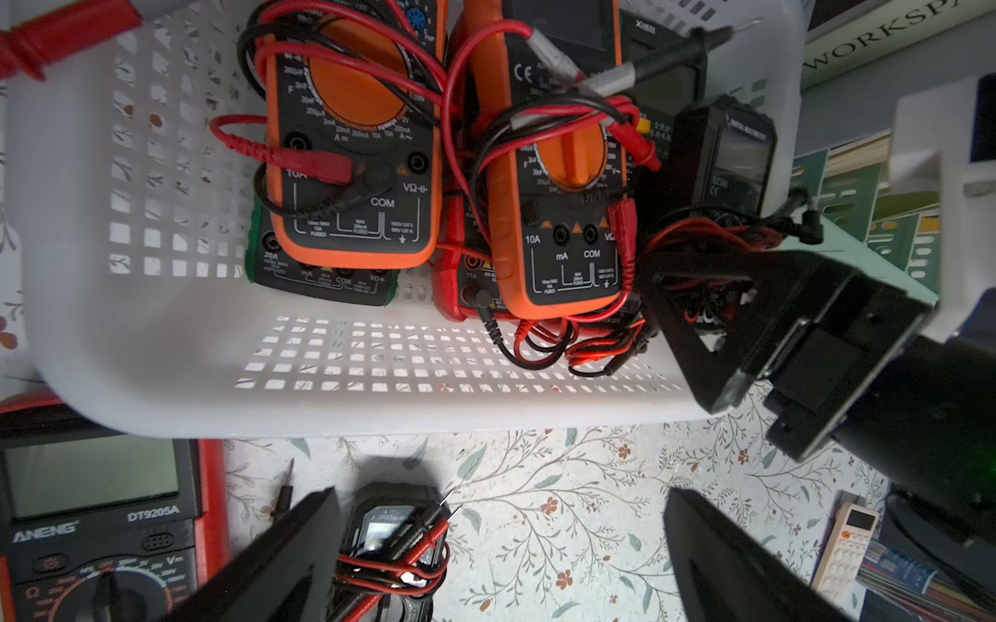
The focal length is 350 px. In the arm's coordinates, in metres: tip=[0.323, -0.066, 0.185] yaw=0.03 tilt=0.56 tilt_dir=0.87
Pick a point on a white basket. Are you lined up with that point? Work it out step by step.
White basket: at (171, 348)
Going straight down, the gripper lands at: (441, 423)
Error right in the picture ≈ -0.101 m
Error up in the picture ≈ 0.035 m
Picture right, in the arm's axes = (cos(yaw), sin(yaw)) = (cos(0.03), sin(0.03)) = (1.000, 0.030)
Picture up, in the arm's axes = (-sin(yaw), cos(yaw)) = (-0.030, 1.000)
Move = error right × picture right + error up × picture up = -0.101 × (1.000, 0.030) + 0.035 × (-0.030, 1.000) = (-0.102, 0.032) m
Goal = tip + move = (0.323, -0.066) + (-0.102, 0.032) = (0.221, -0.034) m
Distance to move = √((-0.102)² + 0.032²) = 0.107 m
Lined up (within 0.02 m)? 0.107 ≥ 0.02, so no
